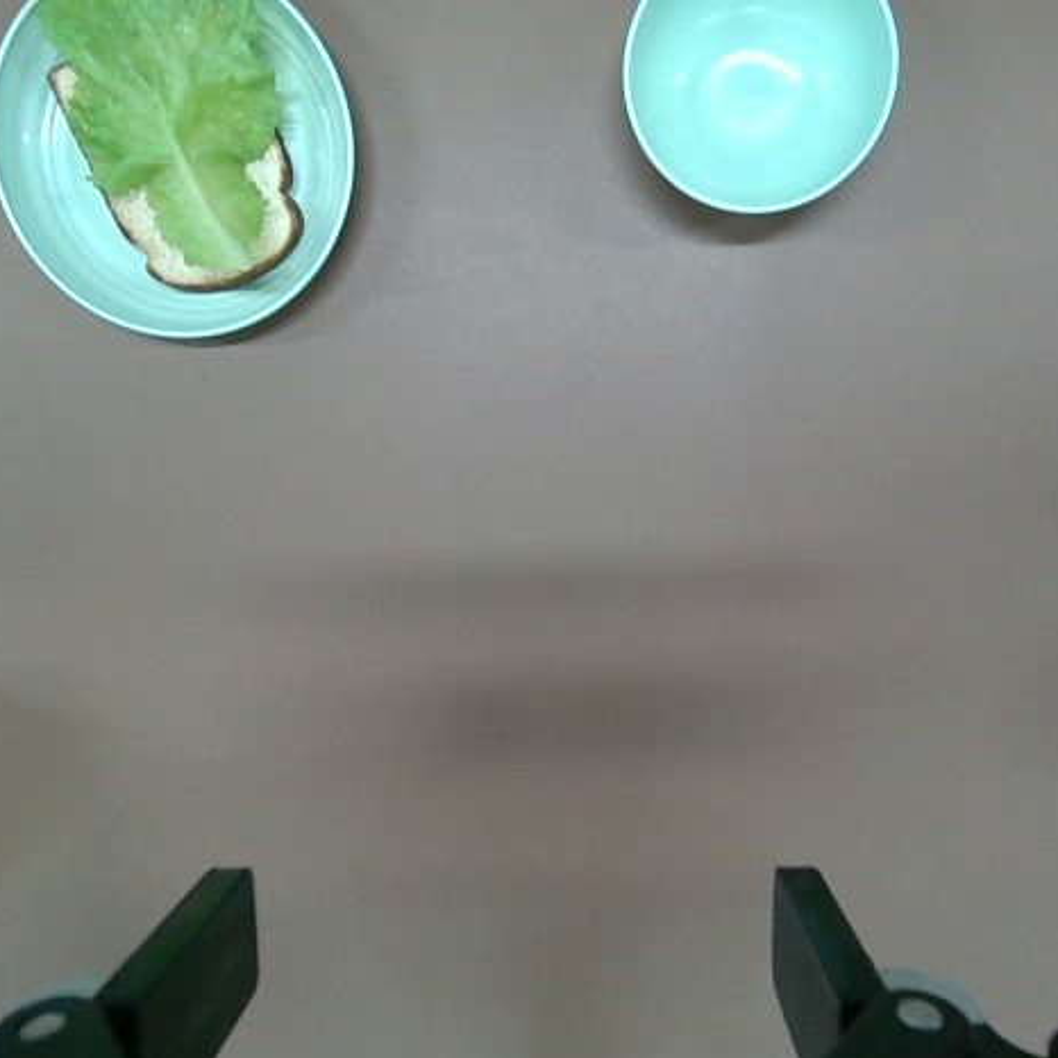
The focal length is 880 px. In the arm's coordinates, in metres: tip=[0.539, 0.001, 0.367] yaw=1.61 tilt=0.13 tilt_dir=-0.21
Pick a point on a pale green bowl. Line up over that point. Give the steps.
Pale green bowl: pixel (759, 101)
Going straight down, the gripper lands at: (574, 524)
Gap right in the picture ≈ 0.105 m
Gap up in the picture ≈ 0.231 m
Picture right, in the arm's axes = (cos(yaw), sin(yaw)) = (cos(1.61), sin(1.61)) = (-0.039, 0.999)
Picture up, in the arm's axes = (-sin(yaw), cos(yaw)) = (-0.999, -0.039)
Move = gap right * picture right + gap up * picture up = 0.105 * (-0.039, 0.999) + 0.231 * (-0.999, -0.039) = (-0.235, 0.096) m
Goal = tip + move = (0.539, 0.001) + (-0.235, 0.096) = (0.304, 0.097) m
Distance to move = sqrt((-0.235)^2 + 0.096^2) = 0.254 m
Lined up before the move (within 0.02 m)? 0.254 >= 0.02, so no
